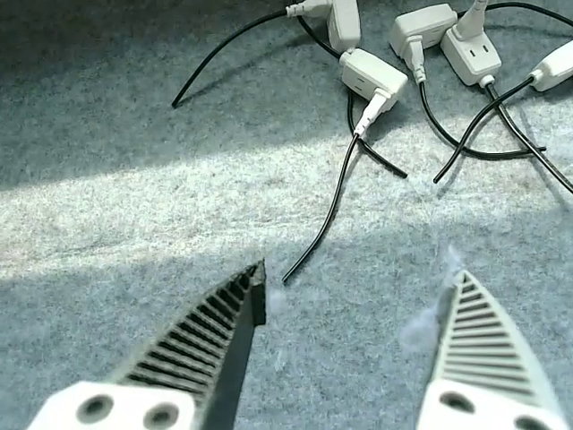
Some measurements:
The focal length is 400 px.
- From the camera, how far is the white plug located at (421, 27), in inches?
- 13.0 in
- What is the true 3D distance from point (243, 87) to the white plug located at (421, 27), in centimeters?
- 15.4 cm
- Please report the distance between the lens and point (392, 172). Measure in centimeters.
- 31.9 cm
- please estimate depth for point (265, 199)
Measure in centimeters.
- 31.6 cm
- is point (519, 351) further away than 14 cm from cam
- no
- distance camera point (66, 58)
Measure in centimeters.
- 37.2 cm
